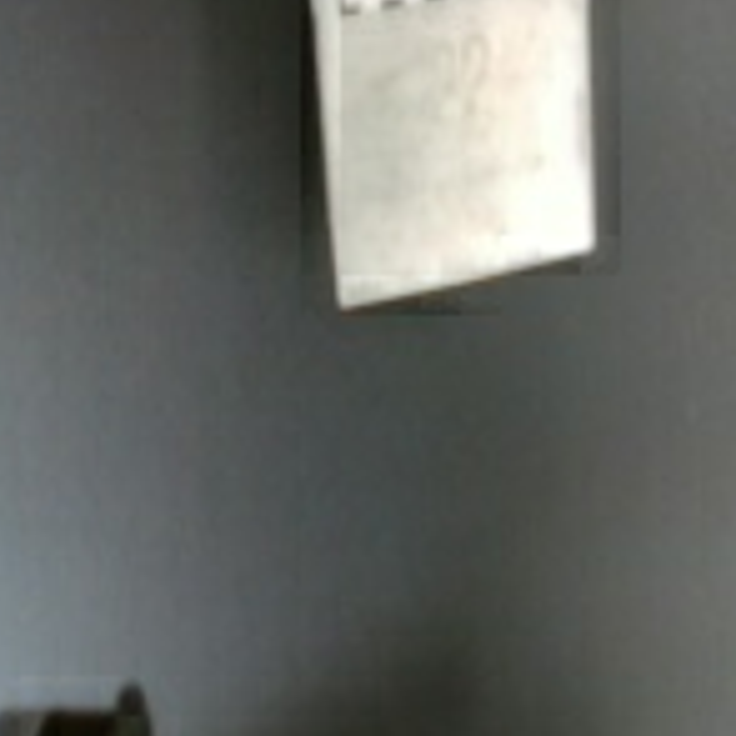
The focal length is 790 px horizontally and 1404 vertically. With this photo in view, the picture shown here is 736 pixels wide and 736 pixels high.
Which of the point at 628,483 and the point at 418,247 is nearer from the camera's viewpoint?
the point at 418,247

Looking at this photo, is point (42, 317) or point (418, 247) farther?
point (42, 317)

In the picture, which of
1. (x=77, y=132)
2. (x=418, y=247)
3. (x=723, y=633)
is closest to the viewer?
(x=418, y=247)

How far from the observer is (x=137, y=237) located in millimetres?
118

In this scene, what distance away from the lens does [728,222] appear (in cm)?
12.6

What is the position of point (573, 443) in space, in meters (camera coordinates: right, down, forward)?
(0.034, 0.007, 0.129)

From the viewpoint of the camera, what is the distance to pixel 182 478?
0.124 meters

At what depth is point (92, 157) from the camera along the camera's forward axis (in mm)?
116

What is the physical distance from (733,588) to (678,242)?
37mm

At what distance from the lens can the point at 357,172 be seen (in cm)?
8.9

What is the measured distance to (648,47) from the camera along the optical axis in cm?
12.0

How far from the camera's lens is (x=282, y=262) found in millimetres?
120

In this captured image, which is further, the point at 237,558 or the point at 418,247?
the point at 237,558

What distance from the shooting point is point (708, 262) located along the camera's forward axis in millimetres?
126

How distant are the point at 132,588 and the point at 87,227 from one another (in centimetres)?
3.2

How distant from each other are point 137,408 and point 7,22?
35 mm

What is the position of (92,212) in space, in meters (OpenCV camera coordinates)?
(-0.039, -0.013, 0.117)

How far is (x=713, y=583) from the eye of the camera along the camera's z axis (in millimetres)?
135

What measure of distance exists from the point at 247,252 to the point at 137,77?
0.020 meters

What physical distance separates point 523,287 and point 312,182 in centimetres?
3.4

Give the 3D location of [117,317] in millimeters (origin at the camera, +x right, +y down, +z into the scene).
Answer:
(-37, -4, 119)

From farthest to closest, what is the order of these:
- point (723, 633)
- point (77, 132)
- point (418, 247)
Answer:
point (723, 633) → point (77, 132) → point (418, 247)

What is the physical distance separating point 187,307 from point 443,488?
0.140 ft
